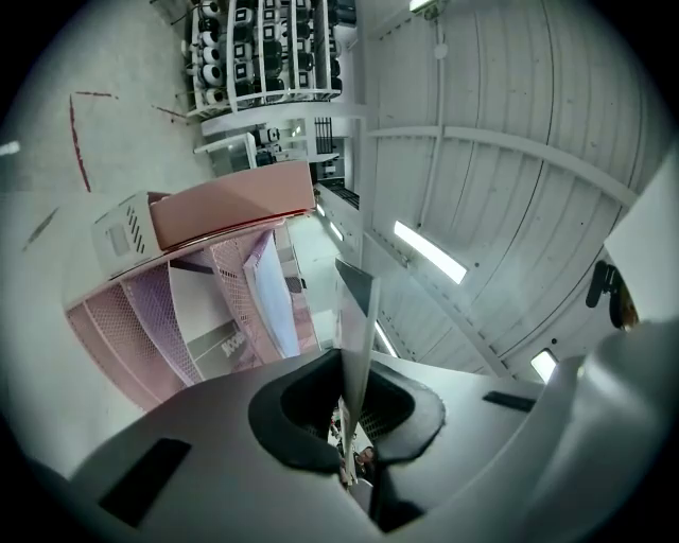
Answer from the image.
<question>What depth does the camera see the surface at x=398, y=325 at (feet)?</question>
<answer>Around 11.6 feet</answer>
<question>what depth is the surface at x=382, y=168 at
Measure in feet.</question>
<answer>Around 8.5 feet</answer>
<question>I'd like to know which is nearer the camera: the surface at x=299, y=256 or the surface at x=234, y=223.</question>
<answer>The surface at x=234, y=223</answer>
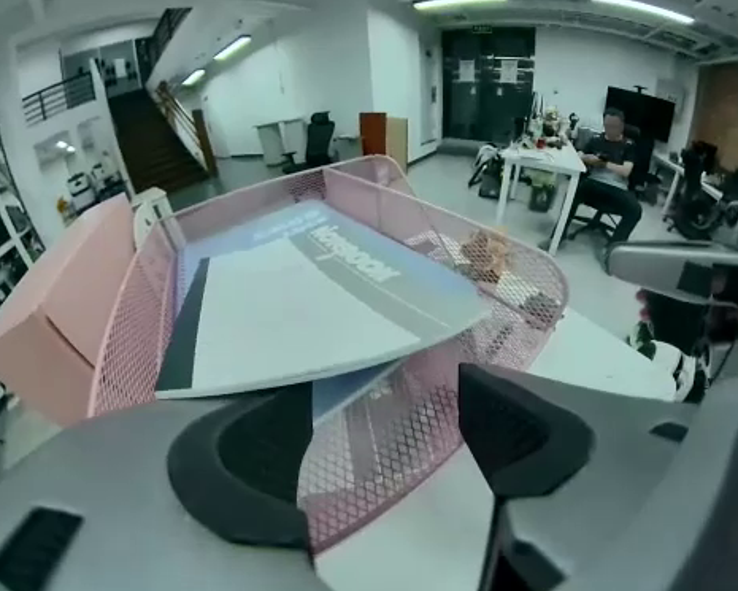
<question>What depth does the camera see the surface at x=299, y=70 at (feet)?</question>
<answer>Around 8.3 feet</answer>
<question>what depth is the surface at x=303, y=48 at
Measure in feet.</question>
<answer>Around 7.4 feet</answer>
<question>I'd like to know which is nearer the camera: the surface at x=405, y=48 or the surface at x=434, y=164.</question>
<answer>The surface at x=405, y=48</answer>
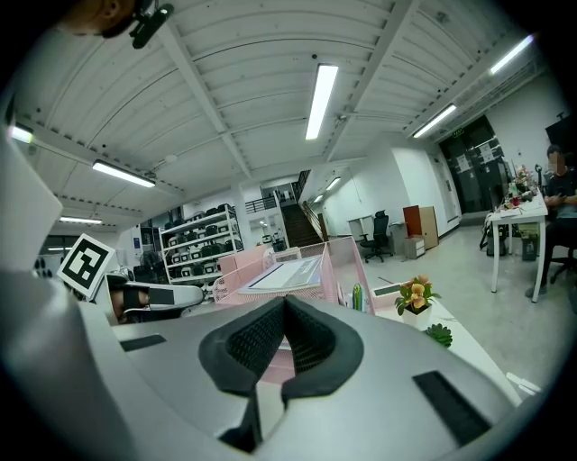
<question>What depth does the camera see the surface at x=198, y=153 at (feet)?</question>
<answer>Around 6.6 feet</answer>
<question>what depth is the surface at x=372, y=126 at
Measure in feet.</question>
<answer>Around 7.3 feet</answer>
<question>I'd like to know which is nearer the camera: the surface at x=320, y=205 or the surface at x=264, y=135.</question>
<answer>The surface at x=264, y=135</answer>
